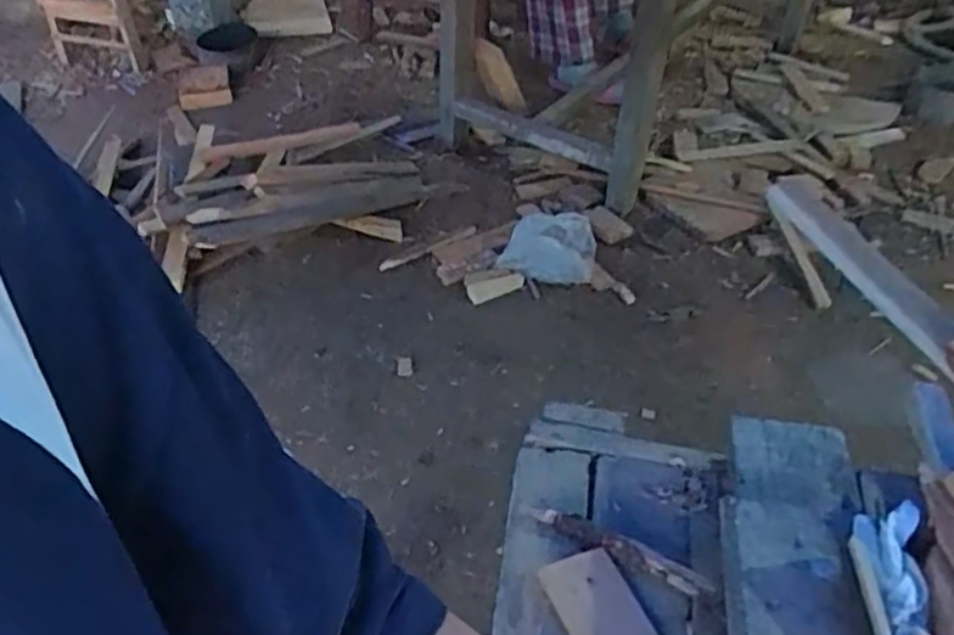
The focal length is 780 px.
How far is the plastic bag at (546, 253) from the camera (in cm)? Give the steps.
Endpoints: (496, 260), (595, 260)
True size ≈ 21.7 cm
Size in the image = 595 − 496 = 99 px
Depth = focal length × true size ÷ size in the image = 780 × 21.7 ÷ 99 = 171.0 cm
